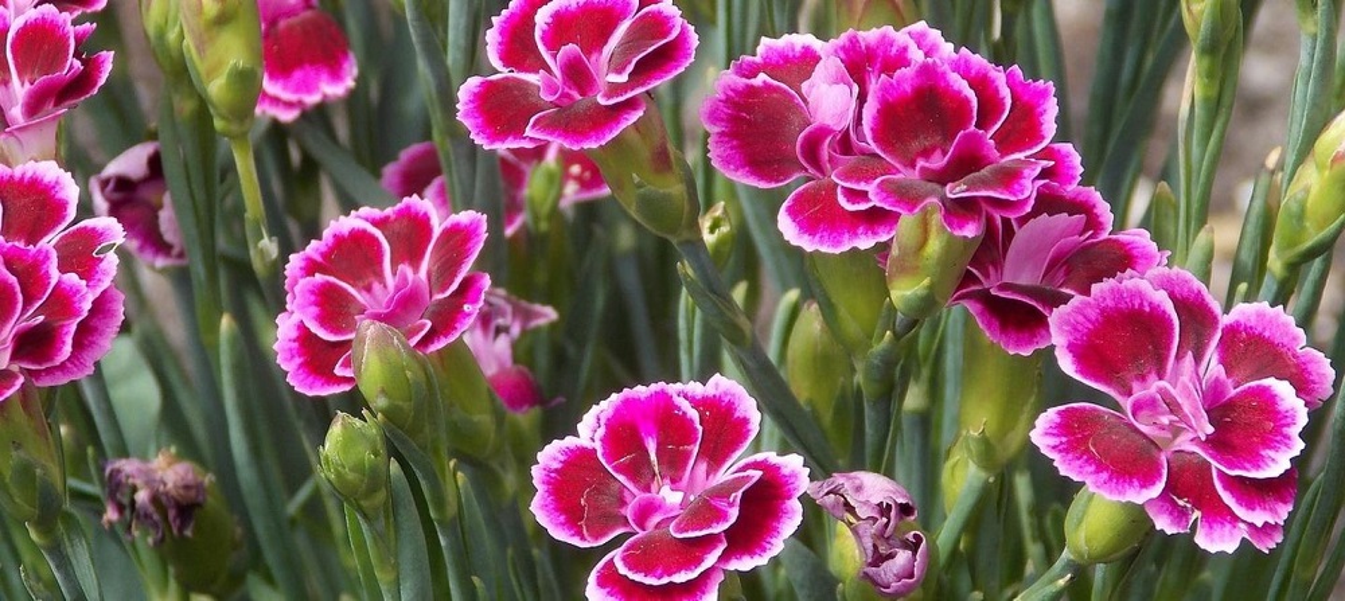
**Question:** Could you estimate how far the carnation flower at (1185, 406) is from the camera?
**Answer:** 0.306 m.

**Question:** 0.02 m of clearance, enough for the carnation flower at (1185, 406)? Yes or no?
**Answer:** No.

